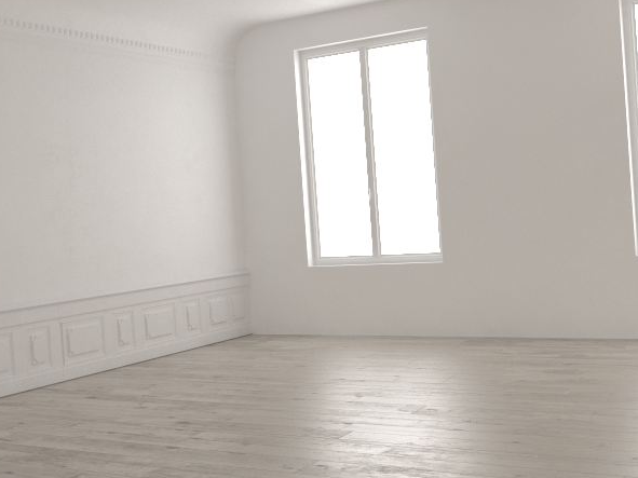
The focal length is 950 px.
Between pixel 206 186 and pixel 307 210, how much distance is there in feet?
4.11

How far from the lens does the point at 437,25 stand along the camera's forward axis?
10536mm

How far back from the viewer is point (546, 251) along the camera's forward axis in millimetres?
10082

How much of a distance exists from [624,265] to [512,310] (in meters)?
1.26

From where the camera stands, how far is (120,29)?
1004cm

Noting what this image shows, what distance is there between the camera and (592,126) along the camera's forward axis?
9.77 meters

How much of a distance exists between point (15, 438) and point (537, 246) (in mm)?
5737

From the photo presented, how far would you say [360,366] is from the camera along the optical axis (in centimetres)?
902

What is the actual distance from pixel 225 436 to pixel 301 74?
6.15 metres

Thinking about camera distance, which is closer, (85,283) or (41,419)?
(41,419)

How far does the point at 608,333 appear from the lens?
32.2 feet

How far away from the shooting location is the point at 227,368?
9.38 metres

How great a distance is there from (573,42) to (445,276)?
283 cm

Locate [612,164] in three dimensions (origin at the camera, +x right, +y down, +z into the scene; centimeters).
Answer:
(294, -75, 969)

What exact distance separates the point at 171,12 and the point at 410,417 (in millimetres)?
5718

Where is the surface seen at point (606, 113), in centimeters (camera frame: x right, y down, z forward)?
(288, -126, 970)

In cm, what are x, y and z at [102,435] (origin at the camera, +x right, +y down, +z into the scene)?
(-154, 139, 672)

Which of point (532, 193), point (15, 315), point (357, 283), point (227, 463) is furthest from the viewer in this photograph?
point (357, 283)

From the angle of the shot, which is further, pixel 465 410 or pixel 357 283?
pixel 357 283

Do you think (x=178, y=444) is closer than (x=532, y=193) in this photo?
Yes

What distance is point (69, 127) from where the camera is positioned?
9.40 meters

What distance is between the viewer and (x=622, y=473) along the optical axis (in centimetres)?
509

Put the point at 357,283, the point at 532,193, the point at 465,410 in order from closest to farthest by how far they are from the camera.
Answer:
the point at 465,410 < the point at 532,193 < the point at 357,283
